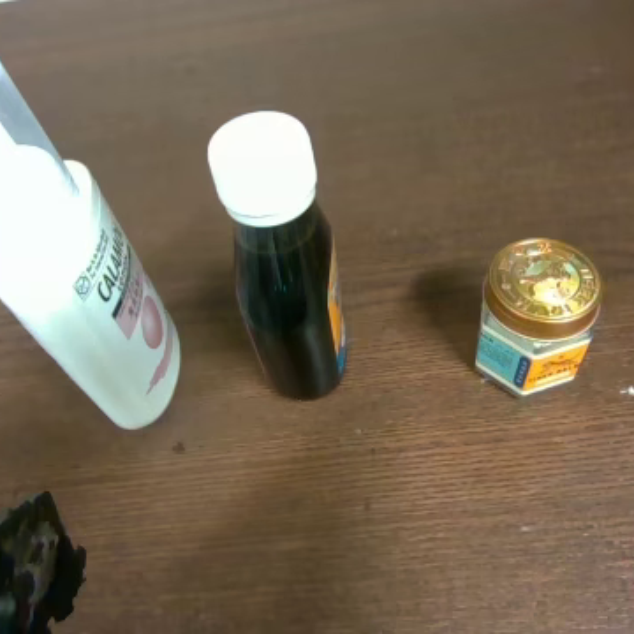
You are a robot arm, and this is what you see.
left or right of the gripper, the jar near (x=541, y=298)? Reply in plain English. Right.
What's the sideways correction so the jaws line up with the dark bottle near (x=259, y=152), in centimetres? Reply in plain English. Roughly 2.2 centimetres to the left.
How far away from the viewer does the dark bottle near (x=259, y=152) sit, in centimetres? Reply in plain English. The dark bottle near (x=259, y=152) sits about 16.2 centimetres away.
